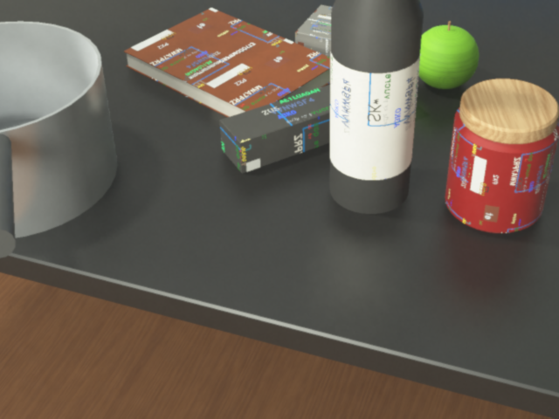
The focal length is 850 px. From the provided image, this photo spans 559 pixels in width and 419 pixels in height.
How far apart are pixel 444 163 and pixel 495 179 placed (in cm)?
12.9

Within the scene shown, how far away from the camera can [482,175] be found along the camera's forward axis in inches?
28.41

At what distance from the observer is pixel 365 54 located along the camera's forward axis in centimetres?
68.3

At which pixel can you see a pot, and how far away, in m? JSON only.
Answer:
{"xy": [42, 150], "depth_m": 0.734}

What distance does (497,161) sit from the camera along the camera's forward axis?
705 millimetres

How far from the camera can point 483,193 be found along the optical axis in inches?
28.80

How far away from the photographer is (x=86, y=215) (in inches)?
31.49

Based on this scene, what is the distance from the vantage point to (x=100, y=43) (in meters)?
1.052

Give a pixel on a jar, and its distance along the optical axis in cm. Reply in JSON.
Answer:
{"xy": [501, 154], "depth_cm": 70.1}

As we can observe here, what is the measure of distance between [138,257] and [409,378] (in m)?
0.257

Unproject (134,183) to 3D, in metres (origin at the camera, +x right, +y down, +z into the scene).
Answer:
(-0.142, -0.025, 0.834)

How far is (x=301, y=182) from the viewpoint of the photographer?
827 mm

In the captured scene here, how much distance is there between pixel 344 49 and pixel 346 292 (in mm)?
201

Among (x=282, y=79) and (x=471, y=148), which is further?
(x=282, y=79)

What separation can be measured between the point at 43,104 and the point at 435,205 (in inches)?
16.78

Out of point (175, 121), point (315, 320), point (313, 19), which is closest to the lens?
point (315, 320)

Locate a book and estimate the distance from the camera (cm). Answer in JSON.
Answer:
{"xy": [229, 63], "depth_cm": 96.7}

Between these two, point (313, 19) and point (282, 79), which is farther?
point (313, 19)

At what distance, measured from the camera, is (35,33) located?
0.857m

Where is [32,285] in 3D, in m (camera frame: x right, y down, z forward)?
(-0.509, 0.156, 1.774)
